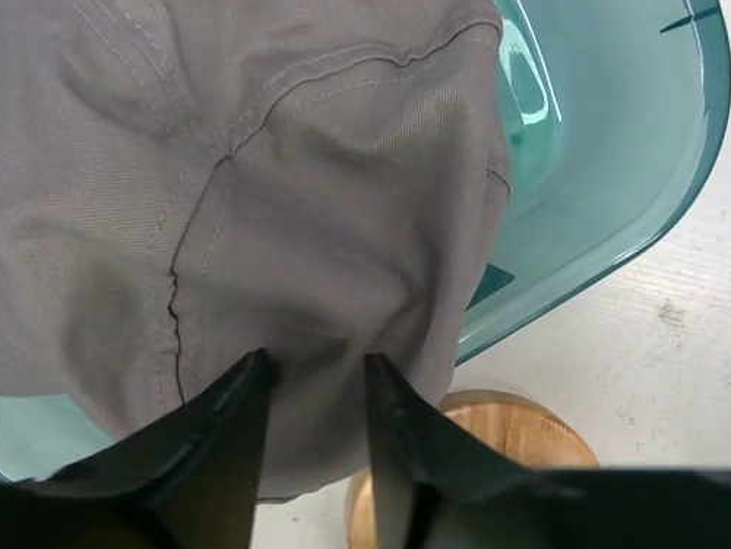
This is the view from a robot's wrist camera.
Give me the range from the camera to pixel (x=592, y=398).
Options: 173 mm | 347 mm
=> 347 mm
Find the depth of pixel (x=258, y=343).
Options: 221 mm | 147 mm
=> 147 mm
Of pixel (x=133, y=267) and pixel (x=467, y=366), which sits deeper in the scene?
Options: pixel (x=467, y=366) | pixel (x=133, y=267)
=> pixel (x=467, y=366)
